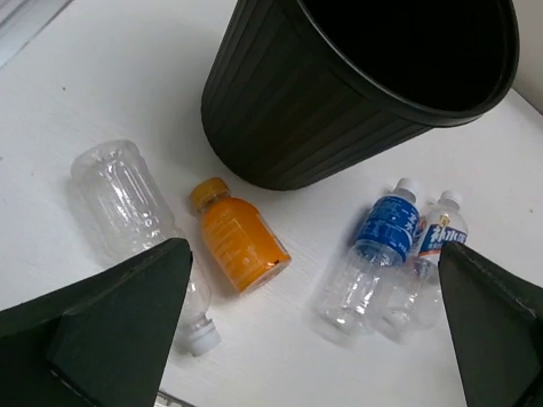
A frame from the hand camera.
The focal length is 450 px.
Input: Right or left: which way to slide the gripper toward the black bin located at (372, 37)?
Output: right
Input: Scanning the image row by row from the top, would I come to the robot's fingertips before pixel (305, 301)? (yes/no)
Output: yes
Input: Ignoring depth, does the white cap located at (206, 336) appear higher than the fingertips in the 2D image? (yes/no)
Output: no
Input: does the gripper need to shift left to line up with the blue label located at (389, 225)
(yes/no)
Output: no
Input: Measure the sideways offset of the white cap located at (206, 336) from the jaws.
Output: left by 4.2 inches
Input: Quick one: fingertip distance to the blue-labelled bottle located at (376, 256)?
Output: approx. 15.5 inches
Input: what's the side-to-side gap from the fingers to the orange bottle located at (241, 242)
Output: left by 3.1 inches
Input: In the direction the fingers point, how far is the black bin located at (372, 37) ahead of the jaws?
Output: approx. 14.6 inches
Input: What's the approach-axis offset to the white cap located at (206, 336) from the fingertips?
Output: approx. 3.1 inches
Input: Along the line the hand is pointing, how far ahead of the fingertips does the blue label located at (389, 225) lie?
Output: approx. 9.3 inches
